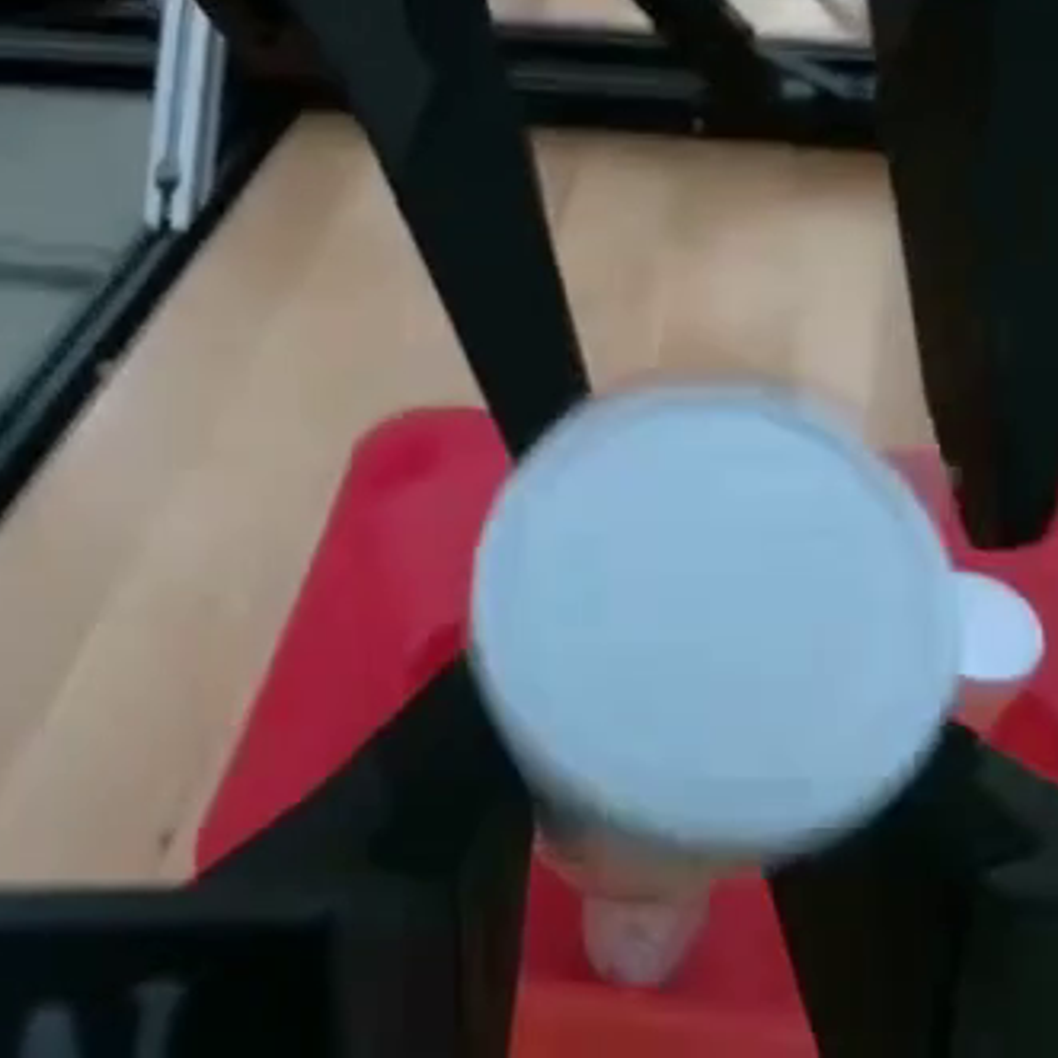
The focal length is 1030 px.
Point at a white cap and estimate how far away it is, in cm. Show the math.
Pixel: (717, 605)
Edges: (476, 588), (961, 648)
Span in pixels = sqrt((961 - 476)^2 + (648 - 588)^2) = 489 px
Actual span: about 2.6 cm
Distance = focal length * actual span / span in pixels = 1030 * 2.6 / 489 = 5.5 cm
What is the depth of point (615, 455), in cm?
5.9
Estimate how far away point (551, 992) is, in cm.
15.4
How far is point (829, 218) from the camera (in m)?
0.435
